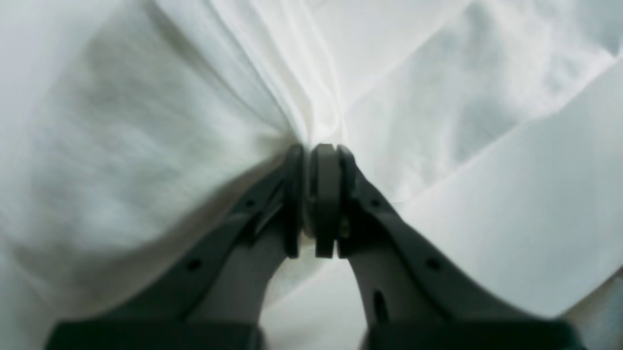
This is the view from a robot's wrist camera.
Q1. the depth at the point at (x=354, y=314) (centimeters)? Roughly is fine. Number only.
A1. 16

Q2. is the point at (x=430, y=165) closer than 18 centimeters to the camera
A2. yep

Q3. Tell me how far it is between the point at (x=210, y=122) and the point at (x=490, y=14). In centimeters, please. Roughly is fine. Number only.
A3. 14

